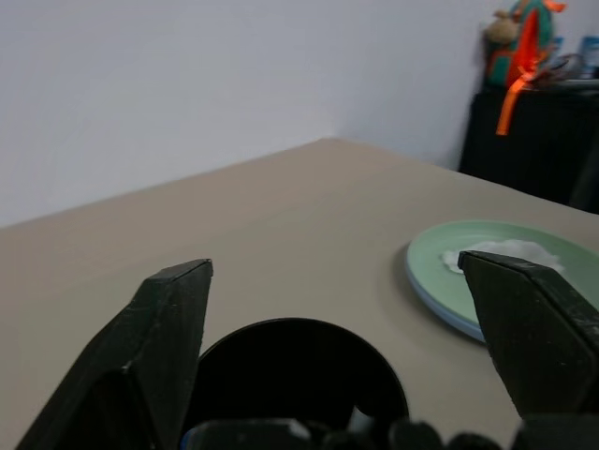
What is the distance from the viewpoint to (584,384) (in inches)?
2.43

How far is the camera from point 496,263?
87mm

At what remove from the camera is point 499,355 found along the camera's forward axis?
84 millimetres

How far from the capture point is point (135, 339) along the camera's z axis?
6.2cm

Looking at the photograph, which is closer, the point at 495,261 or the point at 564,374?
the point at 564,374

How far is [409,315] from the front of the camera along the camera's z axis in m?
0.325

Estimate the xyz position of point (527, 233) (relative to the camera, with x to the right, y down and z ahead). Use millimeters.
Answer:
(253, 8, 407)

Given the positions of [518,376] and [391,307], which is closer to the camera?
[518,376]

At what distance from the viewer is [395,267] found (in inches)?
15.28

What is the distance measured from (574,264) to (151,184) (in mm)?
547

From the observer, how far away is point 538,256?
37.8cm

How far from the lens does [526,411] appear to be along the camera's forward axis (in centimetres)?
7.5

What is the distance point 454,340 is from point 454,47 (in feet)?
2.770

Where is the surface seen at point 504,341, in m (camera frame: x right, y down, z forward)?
(0.046, 0.026, 0.082)

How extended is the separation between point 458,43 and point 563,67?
279 mm

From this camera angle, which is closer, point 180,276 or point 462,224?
point 180,276

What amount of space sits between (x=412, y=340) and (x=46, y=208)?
18.62 inches

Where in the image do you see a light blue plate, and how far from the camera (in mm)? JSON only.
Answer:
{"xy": [441, 305], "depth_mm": 304}
